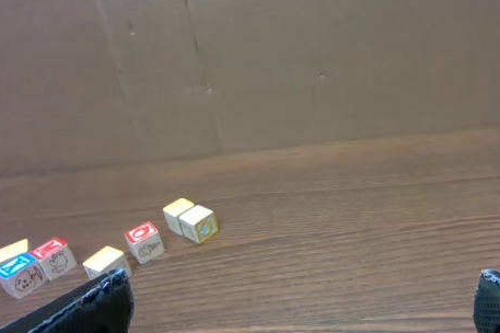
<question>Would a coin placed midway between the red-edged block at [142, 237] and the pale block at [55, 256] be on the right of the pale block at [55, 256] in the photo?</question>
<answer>yes</answer>
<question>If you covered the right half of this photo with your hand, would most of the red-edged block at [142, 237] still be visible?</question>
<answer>yes</answer>
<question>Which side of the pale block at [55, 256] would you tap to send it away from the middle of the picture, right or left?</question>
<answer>right</answer>
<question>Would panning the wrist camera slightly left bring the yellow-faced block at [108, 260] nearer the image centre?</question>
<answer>yes</answer>
